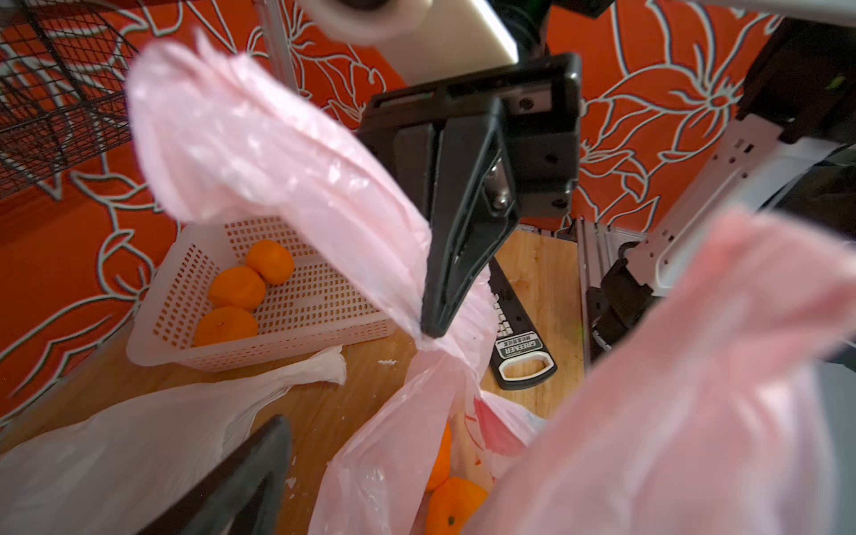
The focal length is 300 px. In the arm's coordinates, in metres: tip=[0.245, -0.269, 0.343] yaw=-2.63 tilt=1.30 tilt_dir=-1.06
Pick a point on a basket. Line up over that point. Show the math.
Basket: pixel (260, 356)
Spot straight below the gripper: below the picture
Gap right in the picture ~ -0.238 m
Gap up in the picture ~ 0.186 m
Picture right, in the arm's axes = (cos(yaw), sin(yaw)) = (cos(-2.63), sin(-2.63)) = (-0.872, -0.490)
Picture up, in the arm's axes = (-sin(yaw), cos(yaw)) = (0.490, -0.872)
Move = gap right * picture right + gap up * picture up = -0.238 * (-0.872, -0.490) + 0.186 * (0.490, -0.872) = (0.299, -0.046) m
Goal = tip + move = (0.245, -0.269) + (0.299, -0.046) = (0.544, -0.315) m
Distance to move = sqrt(0.299**2 + (-0.046)**2) = 0.303 m
Lined up already (within 0.02 m)? 0.303 >= 0.02, so no
